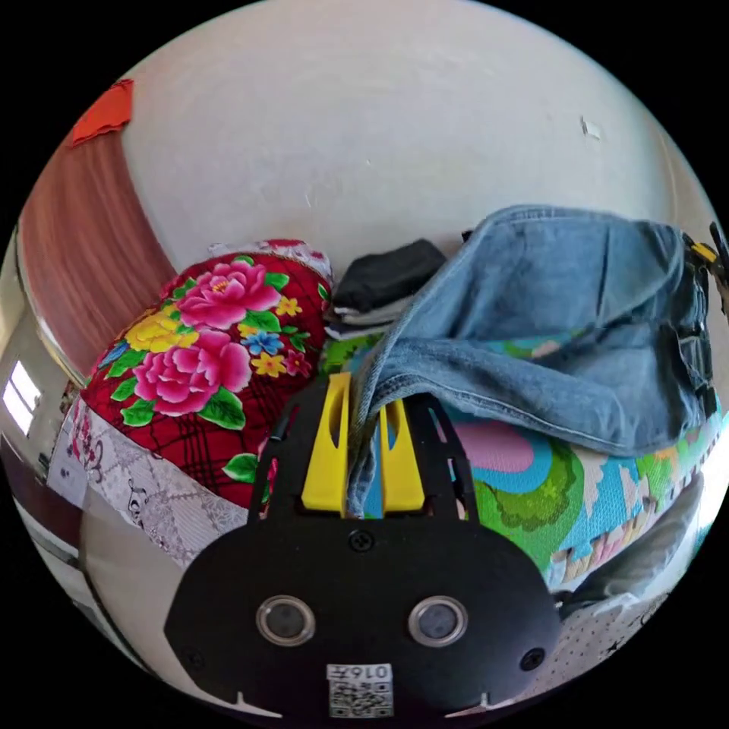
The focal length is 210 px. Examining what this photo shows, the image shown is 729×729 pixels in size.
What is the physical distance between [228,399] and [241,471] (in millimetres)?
129

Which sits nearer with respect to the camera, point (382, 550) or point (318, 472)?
point (382, 550)

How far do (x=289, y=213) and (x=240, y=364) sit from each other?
66.3cm

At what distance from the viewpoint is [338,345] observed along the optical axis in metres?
0.583

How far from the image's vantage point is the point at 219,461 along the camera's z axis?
0.263 m

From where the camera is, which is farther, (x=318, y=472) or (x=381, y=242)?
(x=381, y=242)

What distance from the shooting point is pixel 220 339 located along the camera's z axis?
16.18 inches

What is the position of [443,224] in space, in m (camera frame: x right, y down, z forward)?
(0.294, -0.559, 0.675)

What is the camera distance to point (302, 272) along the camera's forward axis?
0.608 metres

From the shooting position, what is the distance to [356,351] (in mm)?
550

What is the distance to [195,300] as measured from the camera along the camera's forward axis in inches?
18.23

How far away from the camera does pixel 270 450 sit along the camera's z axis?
0.075 metres

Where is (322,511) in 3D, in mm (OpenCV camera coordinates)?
(-14, 45, 59)

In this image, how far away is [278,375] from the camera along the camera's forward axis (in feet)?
1.352

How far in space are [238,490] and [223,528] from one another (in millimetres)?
62

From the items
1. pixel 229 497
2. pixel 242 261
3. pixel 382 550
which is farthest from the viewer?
pixel 242 261

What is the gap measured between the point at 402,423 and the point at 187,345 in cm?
52.2

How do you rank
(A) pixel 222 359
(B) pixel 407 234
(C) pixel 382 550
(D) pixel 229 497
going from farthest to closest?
(B) pixel 407 234, (A) pixel 222 359, (D) pixel 229 497, (C) pixel 382 550

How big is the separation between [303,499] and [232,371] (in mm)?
397

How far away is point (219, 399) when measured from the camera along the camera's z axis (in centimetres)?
32.2

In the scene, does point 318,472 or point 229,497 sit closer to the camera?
point 318,472

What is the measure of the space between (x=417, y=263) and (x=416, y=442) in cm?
58.7

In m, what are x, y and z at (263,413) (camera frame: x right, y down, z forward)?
(-0.181, 0.074, 0.347)
